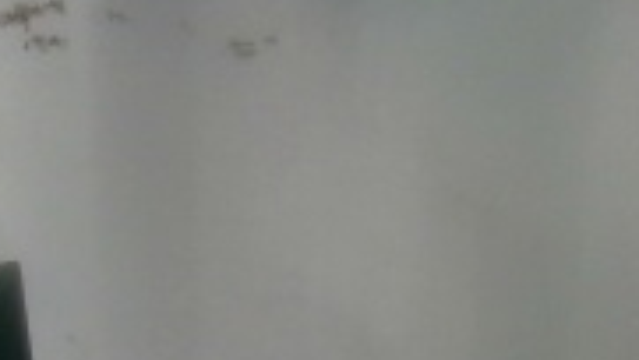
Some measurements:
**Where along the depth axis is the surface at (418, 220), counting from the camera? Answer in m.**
0.274 metres

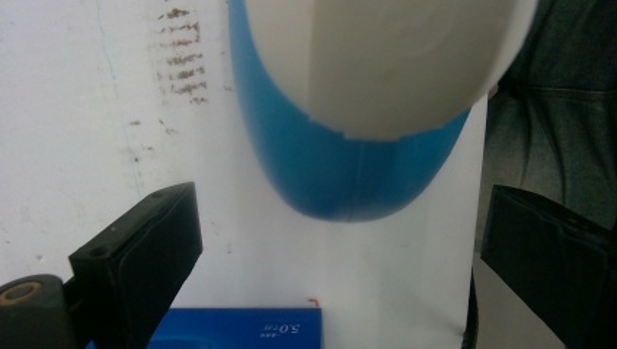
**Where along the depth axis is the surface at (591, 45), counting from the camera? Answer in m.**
0.325 metres

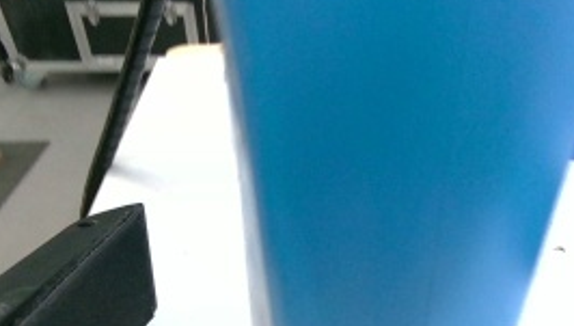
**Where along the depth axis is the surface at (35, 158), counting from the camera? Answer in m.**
1.618 metres

